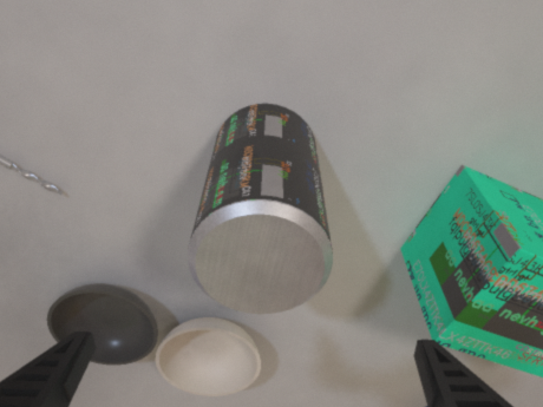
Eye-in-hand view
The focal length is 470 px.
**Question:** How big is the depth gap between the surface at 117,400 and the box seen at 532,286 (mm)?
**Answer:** 209mm

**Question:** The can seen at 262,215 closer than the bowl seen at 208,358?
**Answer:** yes

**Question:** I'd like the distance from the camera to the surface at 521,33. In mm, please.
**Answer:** 273mm

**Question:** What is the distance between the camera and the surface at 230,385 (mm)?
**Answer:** 407mm

